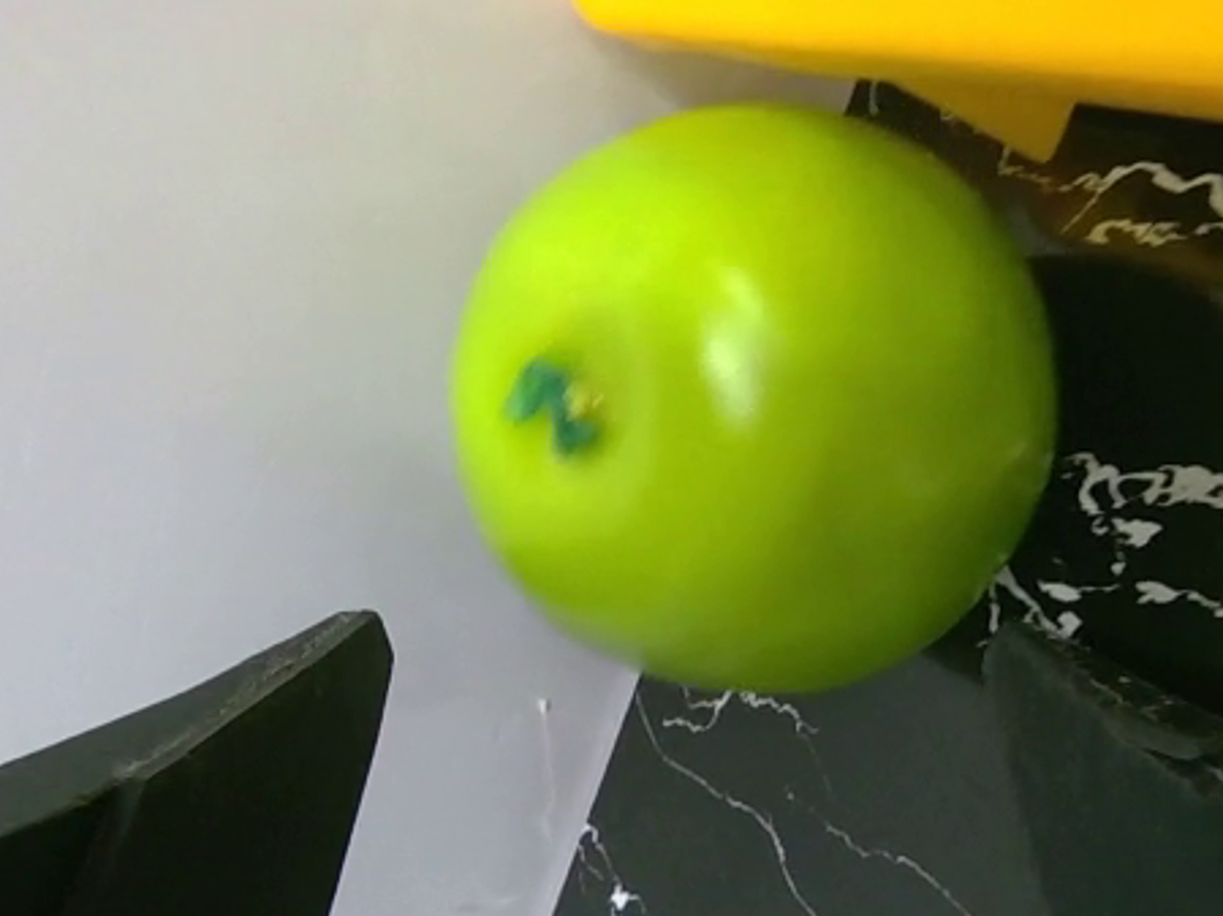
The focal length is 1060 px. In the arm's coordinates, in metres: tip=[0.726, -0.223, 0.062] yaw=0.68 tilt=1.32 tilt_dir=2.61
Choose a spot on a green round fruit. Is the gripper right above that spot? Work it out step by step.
Green round fruit: pixel (756, 373)
Spot straight below the gripper: (889, 678)
Error right in the image ≈ 0.039 m (measured in the arm's xy plane; from this camera angle, the point appears left of the landing spot)
Error up in the image ≈ 0.023 m
Image right, in the arm's axes = (cos(yaw), sin(yaw)) = (cos(0.68), sin(0.68)) = (0.778, 0.629)
Image up, in the arm's axes = (-sin(yaw), cos(yaw)) = (-0.629, 0.778)
Move = error right × image right + error up × image up = 0.039 × (0.778, 0.629) + 0.023 × (-0.629, 0.778) = (0.016, 0.042) m
Target = tip + move = (0.726, -0.223) + (0.016, 0.042) = (0.742, -0.181) m
Length of the move = √(0.016² + 0.042²) = 0.045 m
Lined up (within 0.02 m)? 0.045 ≥ 0.02, so no
